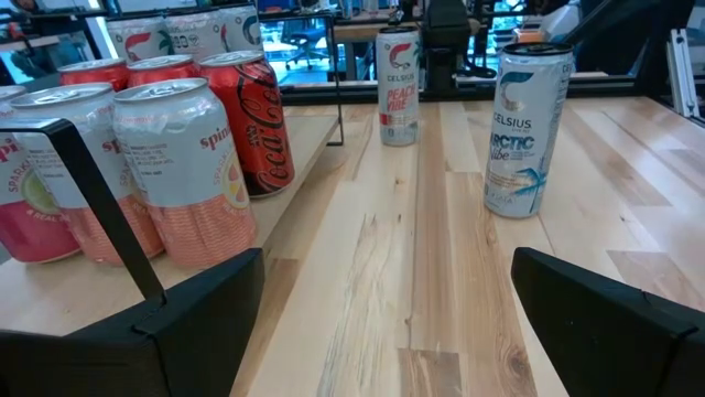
The z-distance from the camera to the red can at (170, 66) is 11.3 inches.
From the end effector fingertips to the white can at (398, 38) it is 16.9 inches.
The arm's lateral step to align the jaws with the red can at (170, 66) is 6.3 inches to the left.
In the end effector frame, the vertical misalignment between the approach axis and the red can at (170, 66) is 2.4 inches up.
